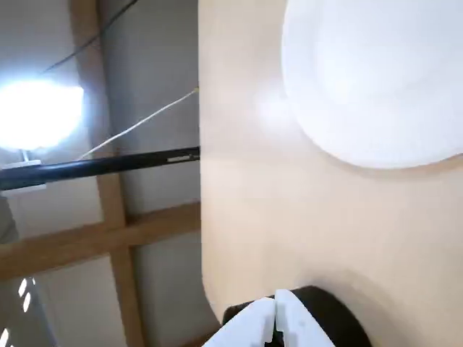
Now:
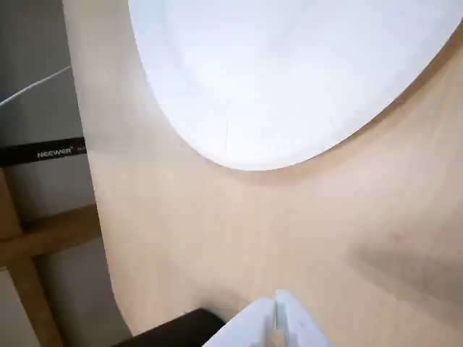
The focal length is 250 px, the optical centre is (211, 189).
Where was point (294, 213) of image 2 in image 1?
[420, 200]
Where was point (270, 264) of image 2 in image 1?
[391, 245]
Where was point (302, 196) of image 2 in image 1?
[429, 185]
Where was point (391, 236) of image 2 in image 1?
out of view
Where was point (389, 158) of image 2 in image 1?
out of view
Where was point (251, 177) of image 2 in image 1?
[379, 172]
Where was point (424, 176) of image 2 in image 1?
out of view
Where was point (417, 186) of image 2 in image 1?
out of view
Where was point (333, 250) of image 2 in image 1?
[454, 228]
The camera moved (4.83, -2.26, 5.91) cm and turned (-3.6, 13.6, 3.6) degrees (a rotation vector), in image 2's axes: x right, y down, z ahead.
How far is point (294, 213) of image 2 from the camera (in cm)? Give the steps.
Same point in image 1: (420, 200)
Lens distortion: small
Without the rotation = (420, 200) rotated by (3.6, -13.6, -3.6) degrees = (334, 174)
Disparity in x = 334 - 294 = 40 px
Pixels from centre = 334 - 211 = 123 px
Depth = (focal length × move right - pixels from centre × move ahead) / disparity = (250 × 4.83 - 123 × 5.91) / 40 = (1207.5 - 726.93) / 40 = 480.57 / 40 = 12.0 cm
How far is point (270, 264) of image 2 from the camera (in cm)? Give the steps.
Same point in image 1: (391, 245)
Lens distortion: small
Without the rotation = (391, 245) rotated by (3.6, -13.6, -3.6) degrees = (314, 215)
Disparity in y = 215 - 264 = -49 px
Pixels from centre = 215 - 189 = 26 px
Depth = (focal length × move down - pixels from centre × move ahead) / disparity = (250 × (-2.26) - 26 × 5.91) / (-49) = (-565 - 153.66) / (-49) = -718.66 / (-49) = 14.7 cm
